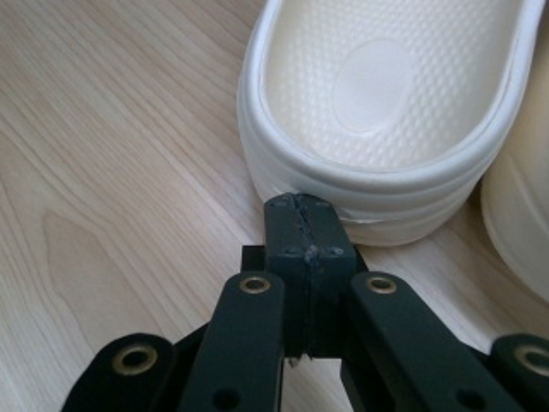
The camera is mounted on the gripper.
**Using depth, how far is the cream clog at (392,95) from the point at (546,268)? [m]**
0.071 m

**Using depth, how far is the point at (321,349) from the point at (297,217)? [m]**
0.031 m

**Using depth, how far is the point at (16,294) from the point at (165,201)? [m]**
0.064 m

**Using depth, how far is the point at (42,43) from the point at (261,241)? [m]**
0.157 m

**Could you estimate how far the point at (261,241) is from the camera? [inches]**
5.5 in

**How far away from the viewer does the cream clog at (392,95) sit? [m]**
0.110 m

